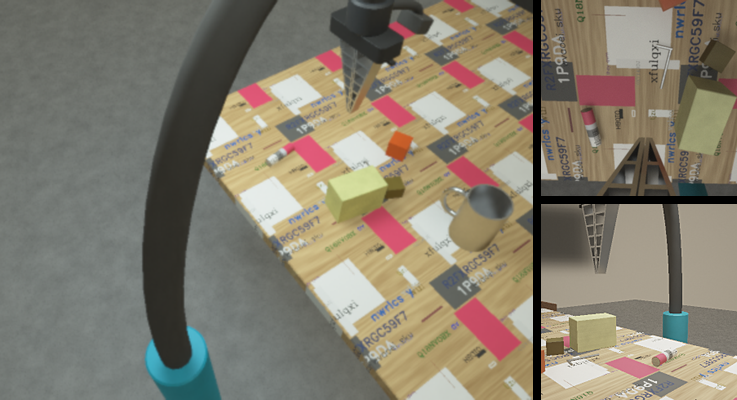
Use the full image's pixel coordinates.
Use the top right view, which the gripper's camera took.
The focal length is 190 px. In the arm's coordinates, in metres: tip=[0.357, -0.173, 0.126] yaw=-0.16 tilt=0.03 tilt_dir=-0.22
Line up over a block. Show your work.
Block: at (703, 115)
Going straight down, the gripper lands at: (650, 84)
Offset right in the image ≈ 0.068 m
Offset up in the image ≈ -0.018 m
Image right, in the arm's axes = (cos(yaw), sin(yaw)) = (cos(-0.16), sin(-0.16)) = (0.987, -0.159)
Image up, in the arm's axes = (-sin(yaw), cos(yaw)) = (0.159, 0.987)
Move = offset right × image right + offset up × image up = 0.068 × (0.987, -0.159) + (-0.018) × (0.159, 0.987) = (0.064, -0.029) m
New position = tip + move = (0.357, -0.173) + (0.064, -0.029) = (0.421, -0.202) m
Distance to move = √(0.064² + (-0.029)²) = 0.070 m
Lined up to begin with (within 0.02 m)? 0.070 ≥ 0.02, so no
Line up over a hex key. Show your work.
Hex key: at (667, 63)
Going straight down, the gripper lands at: (650, 84)
Offset right in the image ≈ 0.024 m
Offset up in the image ≈ 0.035 m
Image right, in the arm's axes = (cos(yaw), sin(yaw)) = (cos(-0.16), sin(-0.16)) = (0.987, -0.159)
Image up, in the arm's axes = (-sin(yaw), cos(yaw)) = (0.159, 0.987)
Move = offset right × image right + offset up × image up = 0.024 × (0.987, -0.159) + 0.035 × (0.159, 0.987) = (0.029, 0.031) m
New position = tip + move = (0.357, -0.173) + (0.029, 0.031) = (0.386, -0.142) m
Distance to move = √(0.029² + 0.031²) = 0.042 m
Lined up to begin with (within 0.02 m)? 0.042 ≥ 0.02, so no
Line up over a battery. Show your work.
Battery: at (591, 127)
Going straight down, the gripper lands at: (650, 84)
Offset right in the image ≈ -0.094 m
Offset up in the image ≈ -0.067 m
Image right, in the arm's axes = (cos(yaw), sin(yaw)) = (cos(-0.16), sin(-0.16)) = (0.987, -0.159)
Image up, in the arm's axes = (-sin(yaw), cos(yaw)) = (0.159, 0.987)
Move = offset right × image right + offset up × image up = -0.094 × (0.987, -0.159) + (-0.067) × (0.159, 0.987) = (-0.103, -0.051) m
New position = tip + move = (0.357, -0.173) + (-0.103, -0.051) = (0.254, -0.224) m
Distance to move = √((-0.103)² + (-0.051)²) = 0.115 m
Lined up to begin with (within 0.02 m)? 0.115 ≥ 0.02, so no
